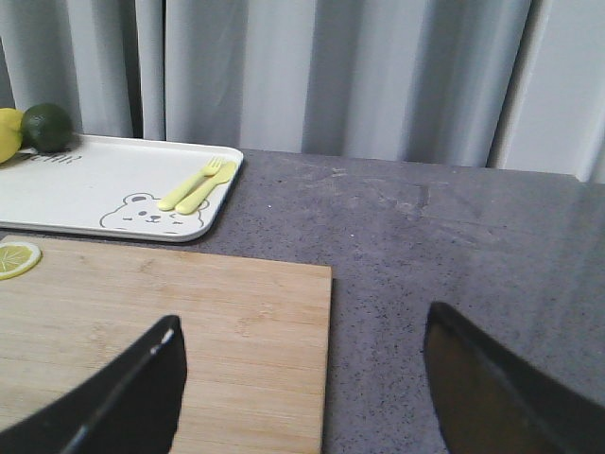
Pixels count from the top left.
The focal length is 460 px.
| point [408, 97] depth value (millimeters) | 712 |
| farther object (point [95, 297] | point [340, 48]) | point [340, 48] |
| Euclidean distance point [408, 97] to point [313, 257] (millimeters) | 348 |
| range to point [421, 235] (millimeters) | 550 |
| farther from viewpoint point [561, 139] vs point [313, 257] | point [561, 139] |
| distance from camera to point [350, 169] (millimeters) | 715 |
